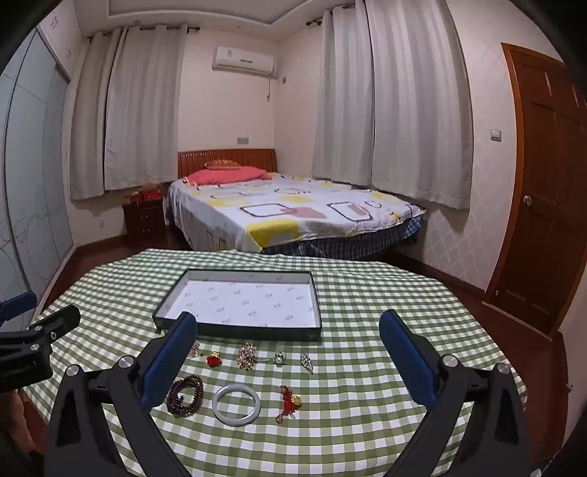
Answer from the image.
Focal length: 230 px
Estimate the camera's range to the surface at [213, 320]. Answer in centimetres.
~43.4 centimetres
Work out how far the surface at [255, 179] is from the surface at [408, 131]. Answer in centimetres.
~167.3 centimetres
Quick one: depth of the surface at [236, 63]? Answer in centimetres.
~209.8 centimetres
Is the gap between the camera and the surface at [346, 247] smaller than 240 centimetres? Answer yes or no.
yes
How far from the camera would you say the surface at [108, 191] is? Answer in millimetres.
~1877 millimetres
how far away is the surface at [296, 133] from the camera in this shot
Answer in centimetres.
~257.6 centimetres
